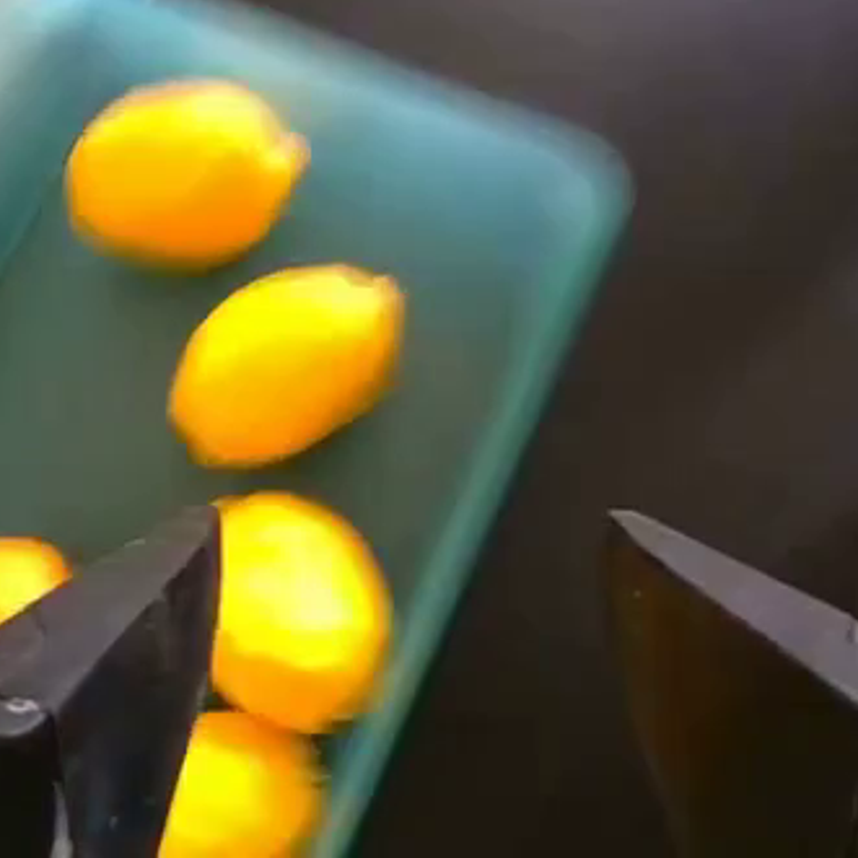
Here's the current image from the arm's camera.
### Do you know how wide the yellow lemon at pixel (185, 162) is?
About 55 mm

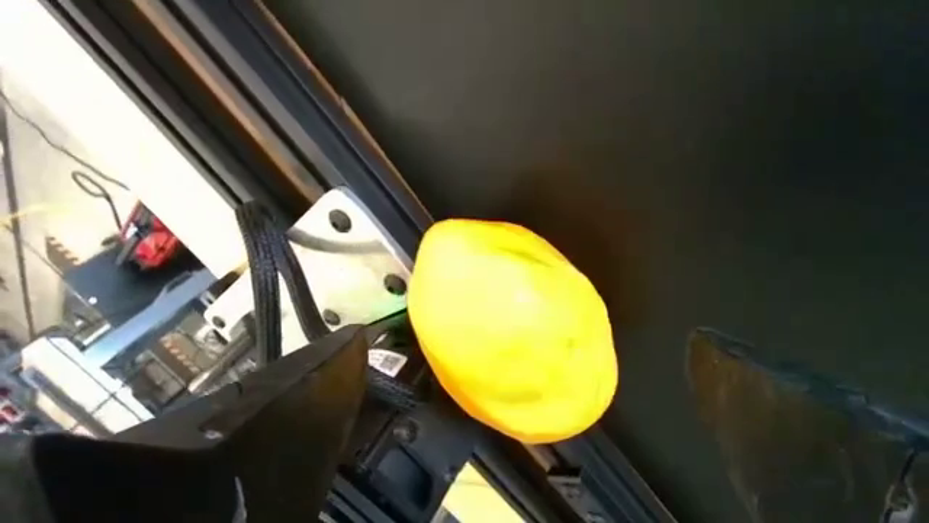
### Do you know how wide the lemon at pixel (508, 310) is?
About 69 mm

